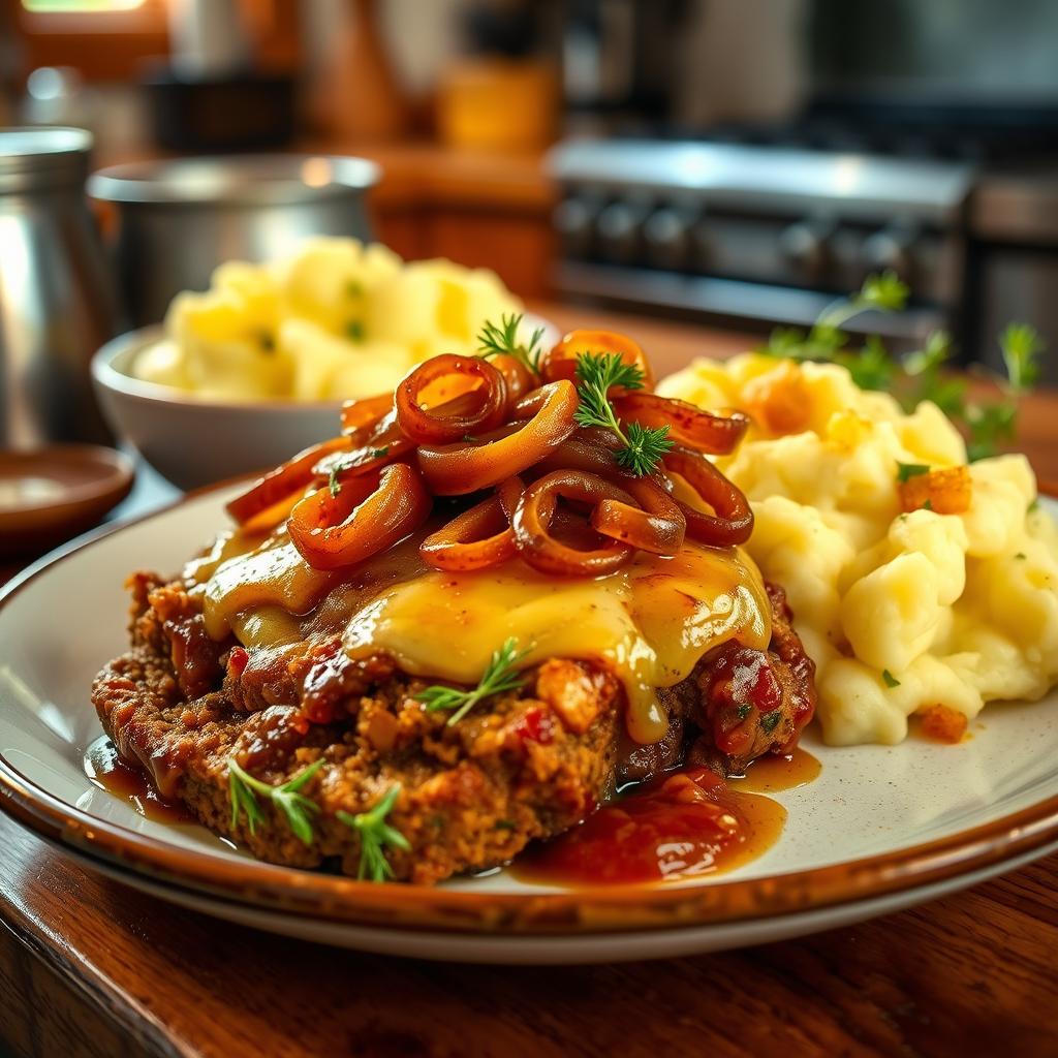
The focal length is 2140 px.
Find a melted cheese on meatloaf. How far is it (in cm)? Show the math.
Pixel: (493, 609)
Edge pixels: (184, 574), (768, 629)
Apparent span = √((768 − 184)² + (629 − 574)²) = 587 px
True span ≈ 12.9 cm
Depth = focal length × true span / apparent span = 2140 × 12.9 / 587 = 47.0 cm
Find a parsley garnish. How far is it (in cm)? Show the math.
Pixel: (919, 363)
Edge pixels: (777, 329), (1016, 399)
Apparent span = √((1016 − 777)² + (399 − 329)²) = 249 px
True span ≈ 7.4 cm
Depth = focal length × true span / apparent span = 2140 × 7.4 / 249 = 63.6 cm
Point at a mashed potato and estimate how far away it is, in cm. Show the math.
Pixel: (320, 323)
Edge pixels: (136, 359), (511, 296)
Apparent span = √((511 − 136)² + (359 − 296)²) = 380 px
True span ≈ 11.7 cm
Depth = focal length × true span / apparent span = 2140 × 11.7 / 380 = 65.9 cm
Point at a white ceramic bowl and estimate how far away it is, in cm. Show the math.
Pixel: (210, 424)
Edge pixels: (104, 413), (556, 341)
Apparent span = √((556 − 104)² + (413 − 341)²) = 458 px
True span ≈ 13.6 cm
Depth = focal length × true span / apparent span = 2140 × 13.6 / 458 = 63.5 cm
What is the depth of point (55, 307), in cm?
70.4
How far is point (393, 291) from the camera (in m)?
0.659
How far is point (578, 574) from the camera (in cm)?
46.9
